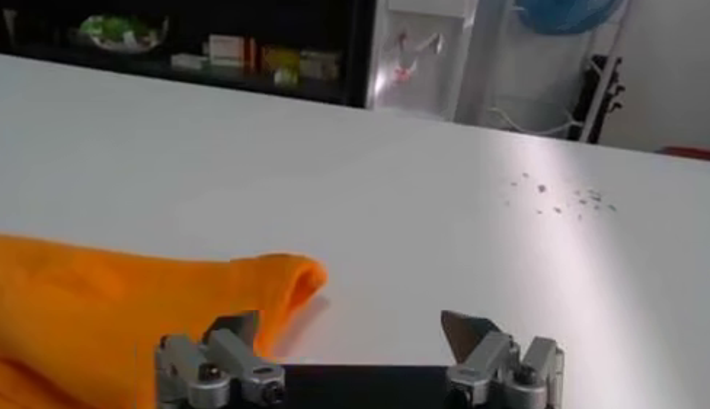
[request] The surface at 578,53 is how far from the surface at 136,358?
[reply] 1.88 m
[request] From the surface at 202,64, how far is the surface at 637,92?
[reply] 1.66 m
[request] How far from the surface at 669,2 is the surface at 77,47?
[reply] 2.21 m
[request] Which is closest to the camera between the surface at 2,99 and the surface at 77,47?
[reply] The surface at 2,99
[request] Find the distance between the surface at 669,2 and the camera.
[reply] 1.68 m
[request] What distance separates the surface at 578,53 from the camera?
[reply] 1.77 m
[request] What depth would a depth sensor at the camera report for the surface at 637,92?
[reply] 1.84 m
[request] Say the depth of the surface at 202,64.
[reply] 1.84 m
